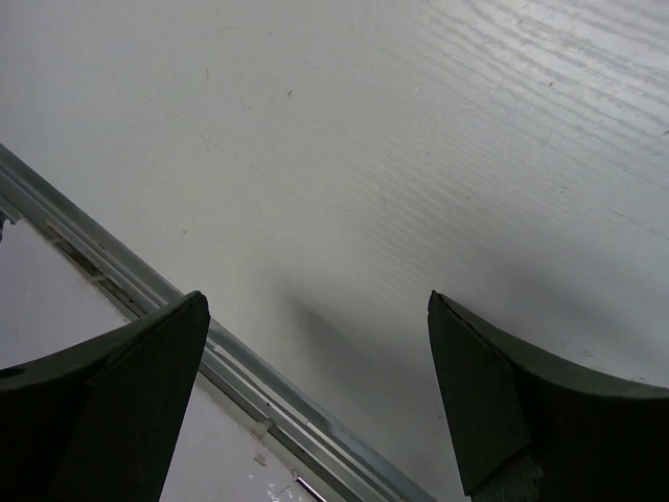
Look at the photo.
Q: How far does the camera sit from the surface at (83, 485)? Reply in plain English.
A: I'd estimate 3.1 inches.
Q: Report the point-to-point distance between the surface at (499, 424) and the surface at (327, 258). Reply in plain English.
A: Straight line: 5.0 inches.
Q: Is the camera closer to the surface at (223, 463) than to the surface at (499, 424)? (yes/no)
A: no
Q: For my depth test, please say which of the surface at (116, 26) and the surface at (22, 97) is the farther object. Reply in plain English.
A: The surface at (22, 97) is deeper.
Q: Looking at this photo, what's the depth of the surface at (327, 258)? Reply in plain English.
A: 8.0 inches from the camera.
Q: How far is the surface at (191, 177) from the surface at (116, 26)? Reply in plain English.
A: Looks like 3.9 inches.
